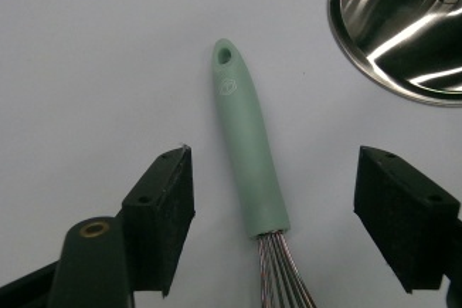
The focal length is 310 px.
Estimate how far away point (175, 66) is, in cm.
20.3
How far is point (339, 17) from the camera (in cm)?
21.4
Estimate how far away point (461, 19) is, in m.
0.210
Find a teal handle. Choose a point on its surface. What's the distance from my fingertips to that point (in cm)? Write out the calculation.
Where the fingertips would meet: pixel (271, 169), depth ~ 11.2 cm
Teal handle: pixel (238, 105), depth ~ 17.0 cm
Forward = object depth - fingertip depth = 17.0 - 11.2 = 5.8 cm
Right of the fingertips ~ -1.3 cm
Down from the fingertips ~ -3.2 cm
Straight-line distance = sqrt(forward**2 + right**2 + down**2) = sqrt(5.8**2 + (-1.3)**2 + (-3.2)**2) = 6.8 cm
